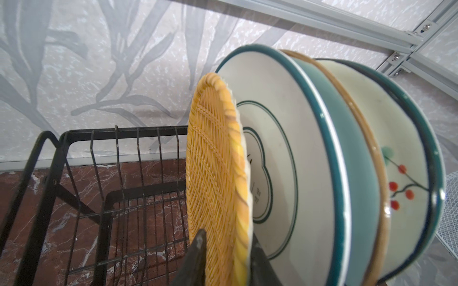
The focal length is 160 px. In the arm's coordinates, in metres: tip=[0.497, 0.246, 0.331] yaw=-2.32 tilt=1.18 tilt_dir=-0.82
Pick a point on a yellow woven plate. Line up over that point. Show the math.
Yellow woven plate: at (218, 196)
Spot straight below the gripper: (224, 235)
Gap right in the image ~ 0.001 m
Gap up in the image ~ 0.039 m
Image right, in the arm's axes = (cos(yaw), sin(yaw)) = (cos(-2.32), sin(-2.32)) = (-0.681, -0.732)
Image up, in the arm's axes = (-sin(yaw), cos(yaw)) = (0.732, -0.681)
Move = gap right * image right + gap up * image up = 0.001 * (-0.681, -0.732) + 0.039 * (0.732, -0.681) = (0.028, -0.027) m
Goal = tip + move = (0.497, 0.246) + (0.028, -0.027) = (0.525, 0.219) m
Distance to move = sqrt(0.028**2 + (-0.027)**2) = 0.039 m
Lined up to begin with (within 0.02 m)? 0.039 >= 0.02, so no
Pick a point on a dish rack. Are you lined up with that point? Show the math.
Dish rack: at (143, 266)
Spot straight below the gripper: (224, 235)
Gap right in the image ~ -0.104 m
Gap up in the image ~ 0.011 m (measured in the arm's xy plane; from this camera angle, the point appears below the landing spot)
Image right, in the arm's axes = (cos(yaw), sin(yaw)) = (cos(-2.32), sin(-2.32)) = (-0.681, -0.732)
Image up, in the arm's axes = (-sin(yaw), cos(yaw)) = (0.732, -0.681)
Move = gap right * image right + gap up * image up = -0.104 * (-0.681, -0.732) + 0.011 * (0.732, -0.681) = (0.079, 0.069) m
Goal = tip + move = (0.497, 0.246) + (0.079, 0.069) = (0.576, 0.315) m
Distance to move = sqrt(0.079**2 + 0.069**2) = 0.105 m
Lined up (within 0.02 m)? 0.105 >= 0.02, so no
